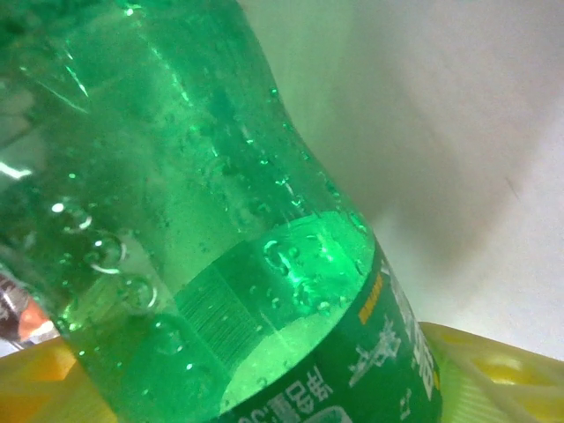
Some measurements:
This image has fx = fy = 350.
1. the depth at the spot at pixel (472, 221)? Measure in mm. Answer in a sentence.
I'd say 95 millimetres.
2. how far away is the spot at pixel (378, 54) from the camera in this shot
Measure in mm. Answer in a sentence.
I'd say 83 millimetres.
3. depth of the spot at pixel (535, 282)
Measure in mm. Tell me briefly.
Around 100 millimetres.
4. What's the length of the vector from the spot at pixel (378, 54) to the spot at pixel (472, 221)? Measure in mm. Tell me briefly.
Somewhere around 52 millimetres.
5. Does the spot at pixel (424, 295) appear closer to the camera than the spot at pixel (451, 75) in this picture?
No.
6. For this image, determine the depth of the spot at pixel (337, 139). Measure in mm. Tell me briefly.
Somewhere near 92 millimetres.
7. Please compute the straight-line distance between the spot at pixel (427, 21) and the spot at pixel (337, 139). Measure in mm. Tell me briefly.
Estimated: 34 millimetres.
